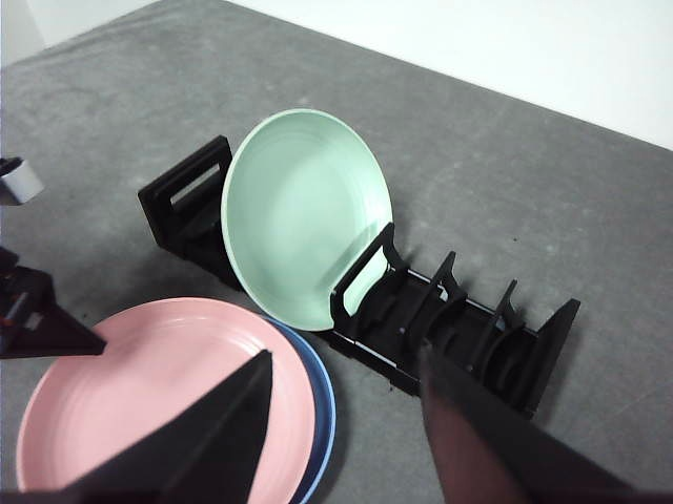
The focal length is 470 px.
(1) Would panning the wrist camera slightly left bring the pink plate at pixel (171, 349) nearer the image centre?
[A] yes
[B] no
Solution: [A]
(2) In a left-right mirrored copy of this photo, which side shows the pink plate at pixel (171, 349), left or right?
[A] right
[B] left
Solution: [A]
